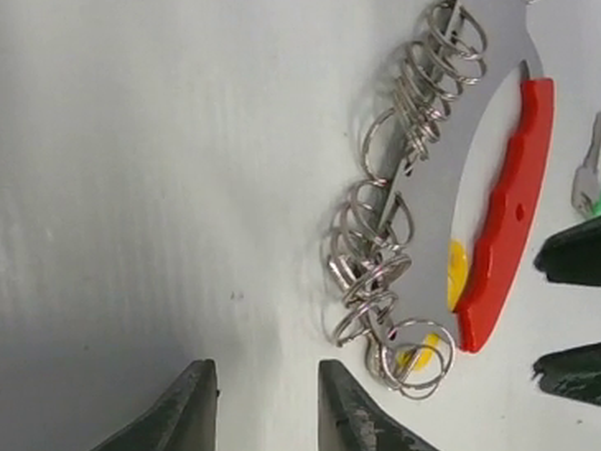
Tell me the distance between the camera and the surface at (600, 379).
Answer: 12.7 centimeters
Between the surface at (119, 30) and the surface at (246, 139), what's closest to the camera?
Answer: The surface at (119, 30)
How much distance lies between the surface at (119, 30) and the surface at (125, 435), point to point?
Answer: 8.0 centimeters
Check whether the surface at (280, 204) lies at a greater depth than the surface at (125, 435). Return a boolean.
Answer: True
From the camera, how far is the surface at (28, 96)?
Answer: 11.7 centimeters
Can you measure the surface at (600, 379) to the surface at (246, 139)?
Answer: 9.3 centimeters
